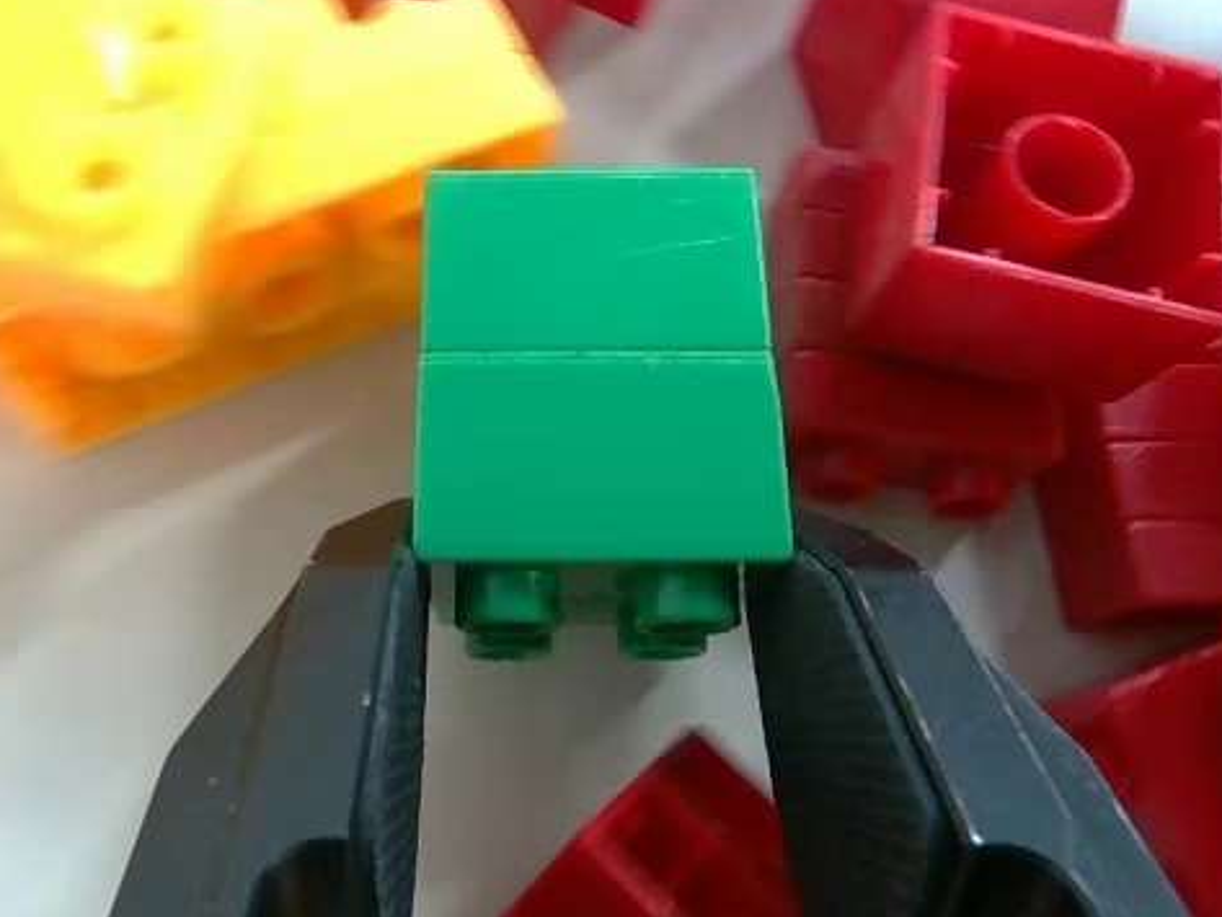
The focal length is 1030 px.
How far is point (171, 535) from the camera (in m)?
0.112
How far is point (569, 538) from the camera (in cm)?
8.2
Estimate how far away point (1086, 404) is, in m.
0.107
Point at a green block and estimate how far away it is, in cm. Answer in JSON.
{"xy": [546, 259], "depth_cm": 9.1}
